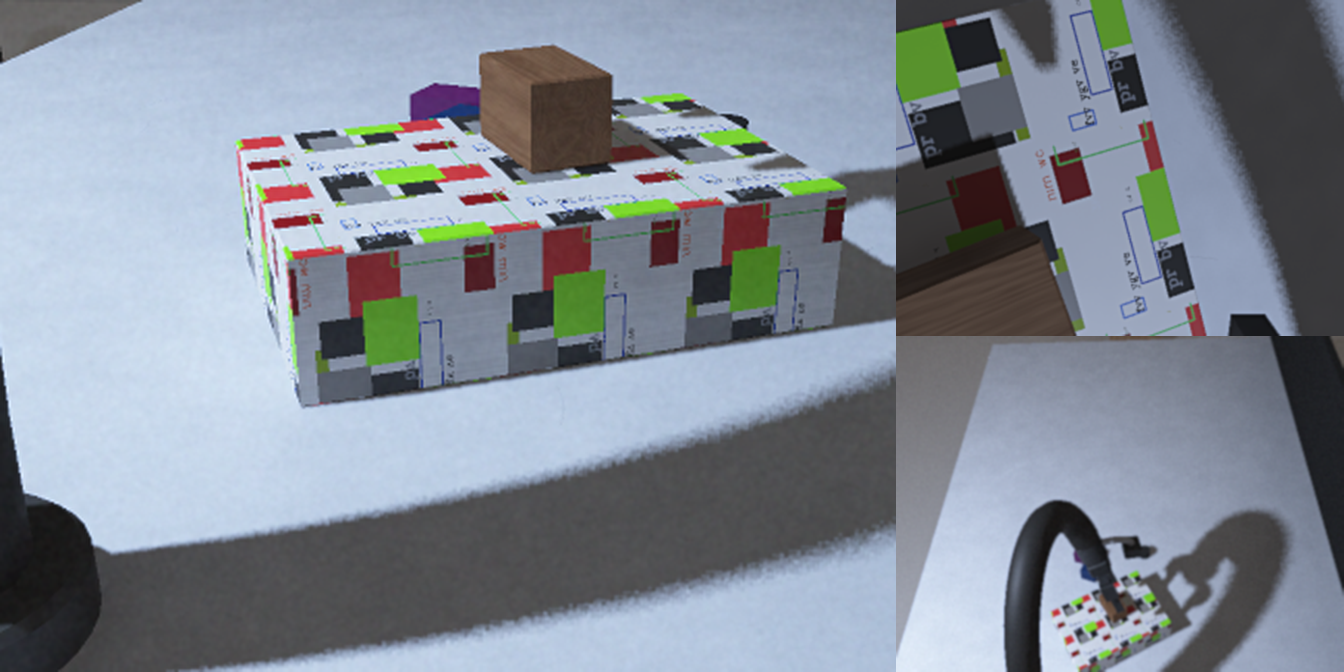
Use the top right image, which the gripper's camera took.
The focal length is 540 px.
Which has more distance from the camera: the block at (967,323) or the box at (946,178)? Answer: The box.
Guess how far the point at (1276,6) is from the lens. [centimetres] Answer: 30.0 cm.
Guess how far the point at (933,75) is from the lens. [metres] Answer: 0.182 m.
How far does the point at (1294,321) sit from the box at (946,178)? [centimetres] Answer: 21.5 cm.
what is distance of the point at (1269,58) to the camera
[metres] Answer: 0.299 m.
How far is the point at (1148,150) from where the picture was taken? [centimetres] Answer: 21.0 cm.
